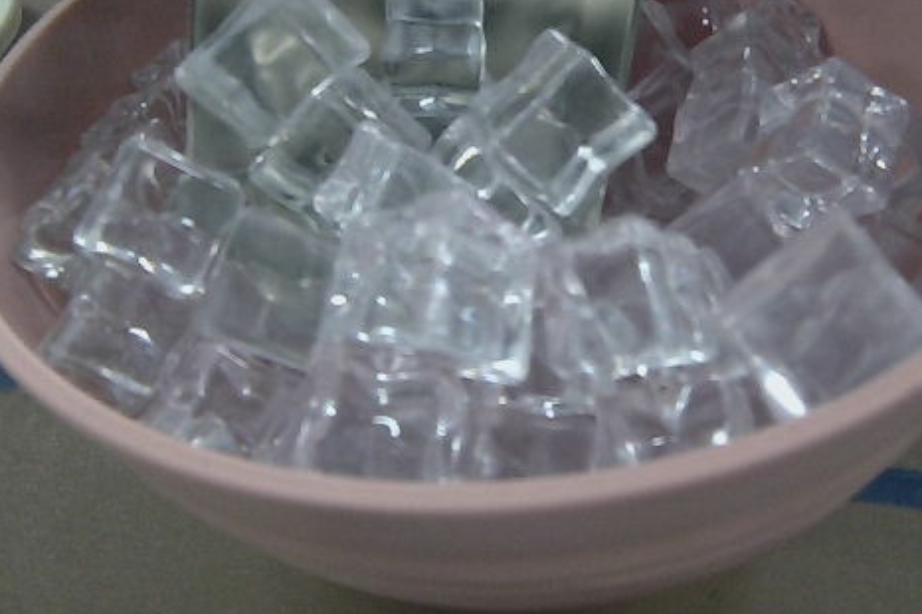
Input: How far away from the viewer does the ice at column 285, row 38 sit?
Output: Approximately 18.3 centimeters.
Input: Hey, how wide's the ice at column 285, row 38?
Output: I'd say 2.2 centimeters.
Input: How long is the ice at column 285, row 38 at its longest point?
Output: It's about 3.3 centimeters long.
